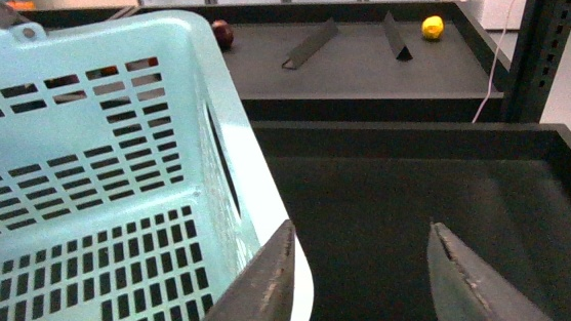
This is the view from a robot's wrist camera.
- the can near (326, 222) side relative to gripper (left/right): Not in frame
